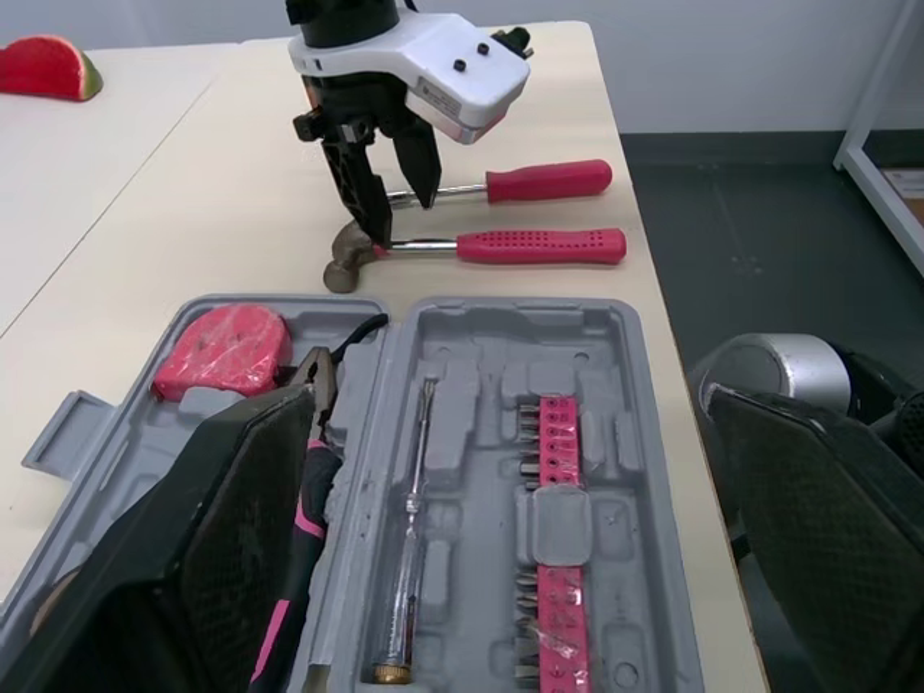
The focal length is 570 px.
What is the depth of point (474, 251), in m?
0.347
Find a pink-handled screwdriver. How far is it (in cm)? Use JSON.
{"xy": [601, 246], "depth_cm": 33.9}
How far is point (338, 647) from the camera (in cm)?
18.8
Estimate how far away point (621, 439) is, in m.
0.240
